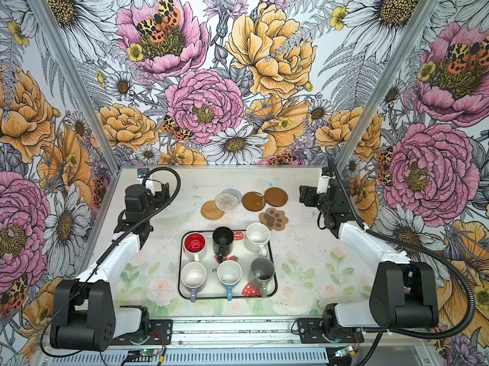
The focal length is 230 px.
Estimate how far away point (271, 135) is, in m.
1.144
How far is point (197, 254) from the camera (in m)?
0.850
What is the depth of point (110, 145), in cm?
118.4
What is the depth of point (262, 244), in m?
0.857
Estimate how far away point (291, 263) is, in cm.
90.5
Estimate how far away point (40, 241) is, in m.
0.749
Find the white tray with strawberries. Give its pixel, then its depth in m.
(201, 274), 0.854 m
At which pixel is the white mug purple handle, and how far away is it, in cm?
(193, 274), 86.0 cm
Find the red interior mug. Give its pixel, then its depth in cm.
(195, 243), 93.2 cm
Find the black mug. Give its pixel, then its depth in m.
(223, 237), 0.921 m
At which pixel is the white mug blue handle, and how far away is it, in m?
(229, 274), 0.858 m
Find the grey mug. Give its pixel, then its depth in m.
(262, 269), 0.852 m
